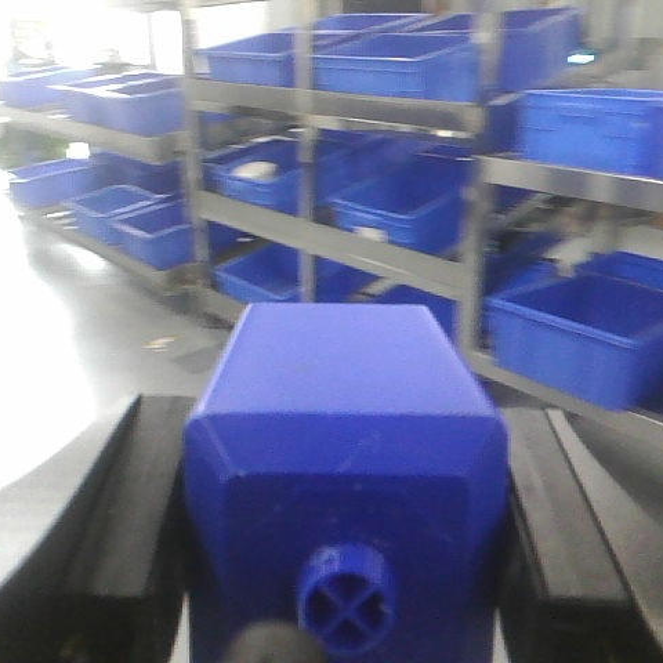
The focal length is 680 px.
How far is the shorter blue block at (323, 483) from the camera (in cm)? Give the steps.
True size ≈ 4.2 cm
Edge pixels: (185, 483), (507, 483)
Size in pixels = 507 - 185 = 322 px
Distance = focal length * true size / size in pixels = 680 * 4.2 / 322 = 8.9 cm
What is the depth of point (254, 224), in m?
2.472
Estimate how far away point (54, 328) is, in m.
2.889
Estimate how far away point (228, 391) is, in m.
0.093
